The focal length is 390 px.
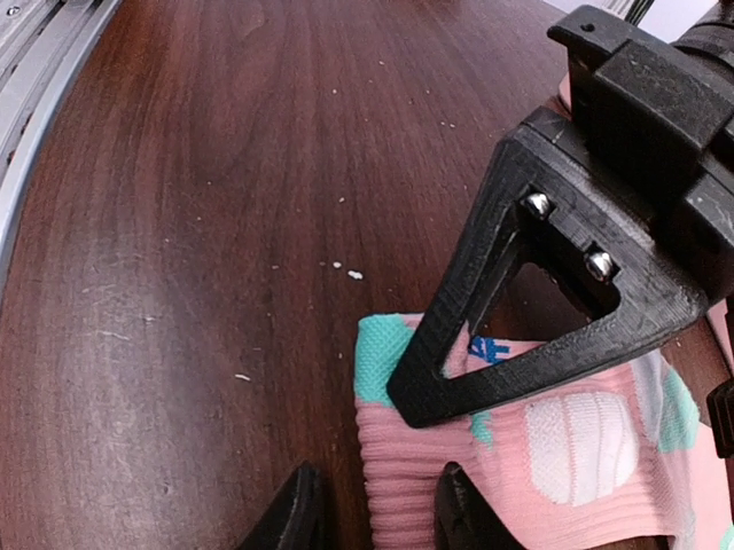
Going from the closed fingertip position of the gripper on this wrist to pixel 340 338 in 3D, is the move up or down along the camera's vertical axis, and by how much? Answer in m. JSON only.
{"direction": "up", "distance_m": 0.034}

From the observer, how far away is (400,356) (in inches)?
4.07

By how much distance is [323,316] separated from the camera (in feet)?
0.40

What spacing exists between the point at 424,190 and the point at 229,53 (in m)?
0.13

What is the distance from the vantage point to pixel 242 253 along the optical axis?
0.407ft

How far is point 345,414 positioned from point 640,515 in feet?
0.42

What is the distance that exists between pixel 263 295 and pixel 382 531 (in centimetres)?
8.0

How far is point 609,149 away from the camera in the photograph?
0.07 m

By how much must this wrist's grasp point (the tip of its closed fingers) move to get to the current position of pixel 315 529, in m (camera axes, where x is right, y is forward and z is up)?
(-0.016, -0.008, -0.011)

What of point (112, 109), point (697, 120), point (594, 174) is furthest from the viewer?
point (112, 109)

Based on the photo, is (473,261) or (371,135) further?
(371,135)

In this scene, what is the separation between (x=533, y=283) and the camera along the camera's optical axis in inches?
6.25

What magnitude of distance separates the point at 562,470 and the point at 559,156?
0.336 ft

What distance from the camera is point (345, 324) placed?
0.12 meters

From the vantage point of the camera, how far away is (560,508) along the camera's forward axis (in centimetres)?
10.7

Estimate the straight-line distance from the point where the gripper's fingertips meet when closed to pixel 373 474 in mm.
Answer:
9

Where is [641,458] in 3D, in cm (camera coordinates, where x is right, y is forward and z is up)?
(11.0, 12.0, -7.6)

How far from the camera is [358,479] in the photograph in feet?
0.33

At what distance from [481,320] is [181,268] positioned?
0.307 feet

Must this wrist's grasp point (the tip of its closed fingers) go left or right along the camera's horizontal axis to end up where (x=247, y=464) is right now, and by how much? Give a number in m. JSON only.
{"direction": "left", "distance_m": 0.036}

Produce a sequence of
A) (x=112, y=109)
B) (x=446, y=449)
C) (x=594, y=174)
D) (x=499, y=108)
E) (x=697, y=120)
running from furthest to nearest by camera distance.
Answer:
1. (x=499, y=108)
2. (x=112, y=109)
3. (x=446, y=449)
4. (x=594, y=174)
5. (x=697, y=120)

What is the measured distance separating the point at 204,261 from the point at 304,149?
0.213 ft

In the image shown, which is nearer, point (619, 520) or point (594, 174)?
point (594, 174)

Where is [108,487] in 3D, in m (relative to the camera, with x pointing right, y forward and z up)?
(-0.072, 0.078, -0.059)

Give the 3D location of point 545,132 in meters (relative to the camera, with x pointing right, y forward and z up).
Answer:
(0.043, 0.086, 0.035)

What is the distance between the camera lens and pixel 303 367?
4.45 inches
